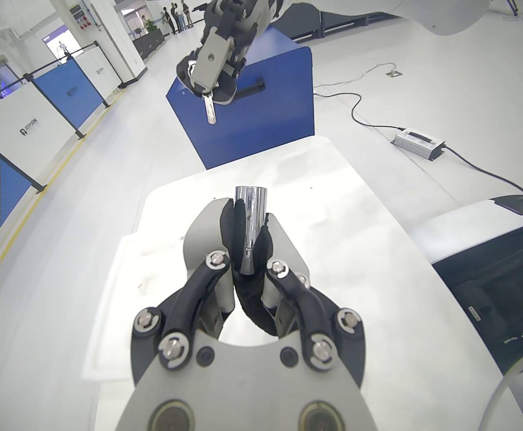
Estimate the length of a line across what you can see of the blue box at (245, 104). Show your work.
Physical size ≈ 41.1 cm
Edge pixels: (187, 136), (312, 69)
Size in pixels = √((312 − 187)² + (136 − 69)²) = 142 px
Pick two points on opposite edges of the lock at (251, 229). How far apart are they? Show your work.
Physical size ≈ 5.0 cm
Edge pixels: (251, 186), (251, 274)
Size in pixels = 274 − 186 = 88 px
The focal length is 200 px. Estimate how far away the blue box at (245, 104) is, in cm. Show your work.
Depth = focal length × physical size / size in pixels = 200 × 41.1 / 142 = 57.9 cm
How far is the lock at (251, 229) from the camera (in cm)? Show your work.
Depth = focal length × physical size / size in pixels = 200 × 5.0 / 88 = 11.4 cm
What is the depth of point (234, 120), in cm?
59.3
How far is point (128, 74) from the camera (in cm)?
472.2
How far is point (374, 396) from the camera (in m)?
0.226
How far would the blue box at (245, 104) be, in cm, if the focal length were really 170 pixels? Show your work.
Depth = focal length × physical size / size in pixels = 170 × 41.1 / 142 = 49.2 cm
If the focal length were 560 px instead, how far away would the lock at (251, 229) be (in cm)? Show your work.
Depth = focal length × physical size / size in pixels = 560 × 5.0 / 88 = 31.8 cm
